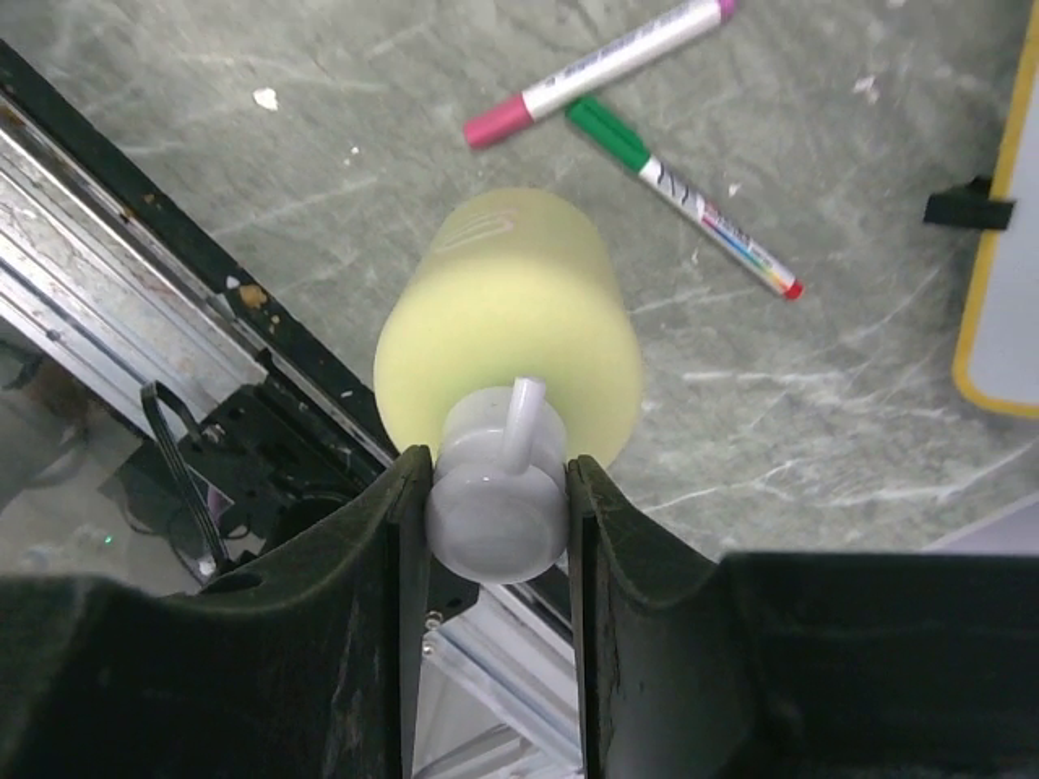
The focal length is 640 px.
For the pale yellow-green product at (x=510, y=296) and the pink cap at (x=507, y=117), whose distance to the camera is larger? It's the pink cap.
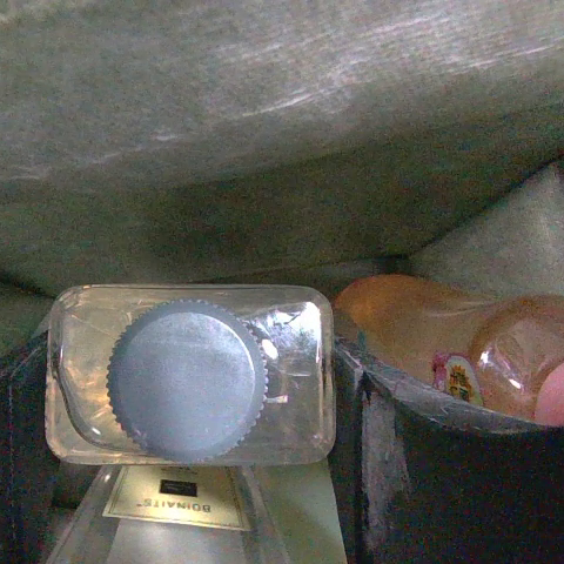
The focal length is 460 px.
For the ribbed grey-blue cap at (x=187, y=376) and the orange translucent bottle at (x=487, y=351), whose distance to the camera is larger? It's the orange translucent bottle.
